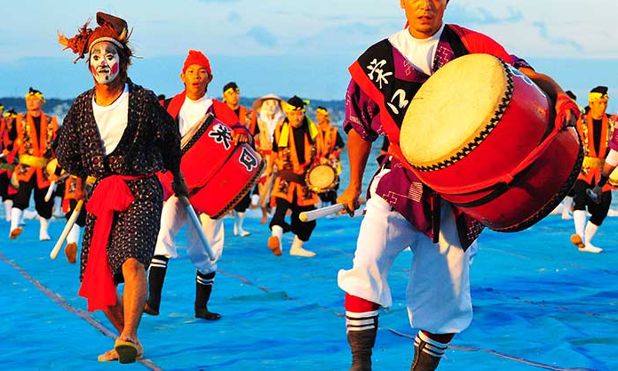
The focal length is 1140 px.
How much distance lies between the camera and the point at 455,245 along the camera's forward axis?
4.83 metres

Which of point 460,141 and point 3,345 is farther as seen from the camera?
point 3,345

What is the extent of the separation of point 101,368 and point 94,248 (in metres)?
0.67

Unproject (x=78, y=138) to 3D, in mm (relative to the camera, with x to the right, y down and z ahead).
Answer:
(-1227, -251, 6081)

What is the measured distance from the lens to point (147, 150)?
6104 millimetres

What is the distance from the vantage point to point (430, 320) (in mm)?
4851

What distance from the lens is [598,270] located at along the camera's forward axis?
10.6 metres

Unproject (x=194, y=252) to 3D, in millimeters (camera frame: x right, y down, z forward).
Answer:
(-777, 454, 7791)

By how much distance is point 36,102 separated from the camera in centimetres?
1357

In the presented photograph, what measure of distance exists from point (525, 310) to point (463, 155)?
4.23m

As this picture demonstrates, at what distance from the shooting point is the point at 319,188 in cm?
1099

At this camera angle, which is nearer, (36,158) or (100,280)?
(100,280)

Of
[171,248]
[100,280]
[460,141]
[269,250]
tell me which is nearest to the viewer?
[460,141]

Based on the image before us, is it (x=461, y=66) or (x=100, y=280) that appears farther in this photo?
(x=100, y=280)

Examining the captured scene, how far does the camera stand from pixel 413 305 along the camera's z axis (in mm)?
4885

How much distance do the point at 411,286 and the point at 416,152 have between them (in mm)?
757

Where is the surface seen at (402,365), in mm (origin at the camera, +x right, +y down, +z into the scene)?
(493, 945, 6035)

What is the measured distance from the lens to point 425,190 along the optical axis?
4708mm

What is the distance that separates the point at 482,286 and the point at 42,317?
3657 mm

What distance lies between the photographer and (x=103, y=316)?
759 centimetres

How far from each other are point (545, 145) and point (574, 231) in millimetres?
10132

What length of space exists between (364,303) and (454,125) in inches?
36.3

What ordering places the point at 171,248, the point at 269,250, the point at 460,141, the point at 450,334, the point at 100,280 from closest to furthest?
the point at 460,141 < the point at 450,334 < the point at 100,280 < the point at 171,248 < the point at 269,250
